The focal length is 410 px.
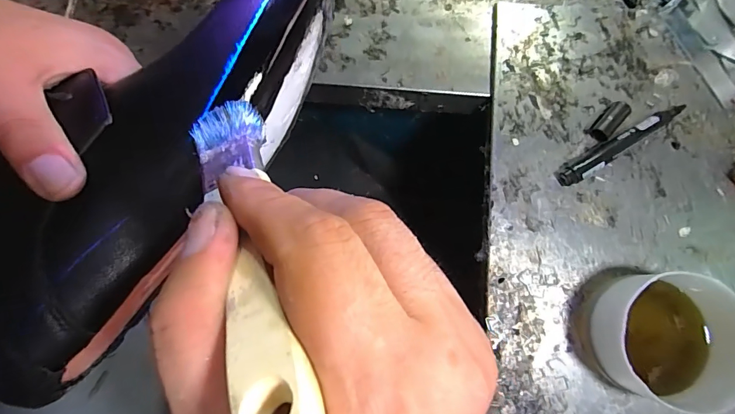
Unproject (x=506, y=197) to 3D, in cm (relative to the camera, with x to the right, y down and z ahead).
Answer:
(12.2, -0.8, 35.9)

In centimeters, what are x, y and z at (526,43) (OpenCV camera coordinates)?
(14.9, -15.4, 38.7)

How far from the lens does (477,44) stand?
39.6 centimetres

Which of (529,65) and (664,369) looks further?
(529,65)

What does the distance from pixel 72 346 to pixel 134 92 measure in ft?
0.398

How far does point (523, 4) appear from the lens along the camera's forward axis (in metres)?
0.399

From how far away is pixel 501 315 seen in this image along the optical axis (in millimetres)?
340

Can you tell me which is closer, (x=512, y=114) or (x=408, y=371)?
(x=408, y=371)

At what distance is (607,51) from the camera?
0.383 meters

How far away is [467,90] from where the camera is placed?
0.387m

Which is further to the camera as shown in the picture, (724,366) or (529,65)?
(529,65)

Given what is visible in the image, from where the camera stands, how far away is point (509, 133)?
371mm

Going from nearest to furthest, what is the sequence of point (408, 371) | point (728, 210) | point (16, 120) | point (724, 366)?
point (408, 371) → point (16, 120) → point (724, 366) → point (728, 210)

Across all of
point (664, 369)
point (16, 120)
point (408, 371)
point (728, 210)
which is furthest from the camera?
point (728, 210)

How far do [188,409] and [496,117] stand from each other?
345mm

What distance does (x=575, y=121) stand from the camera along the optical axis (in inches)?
14.61

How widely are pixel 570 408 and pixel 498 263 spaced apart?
4.90 inches

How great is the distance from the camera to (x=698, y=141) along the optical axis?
0.365 meters

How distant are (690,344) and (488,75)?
274 mm

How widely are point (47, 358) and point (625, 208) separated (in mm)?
411

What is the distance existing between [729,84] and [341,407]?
0.468 meters

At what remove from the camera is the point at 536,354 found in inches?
13.16

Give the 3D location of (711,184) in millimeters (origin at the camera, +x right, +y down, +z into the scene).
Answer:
(298, -19, 355)
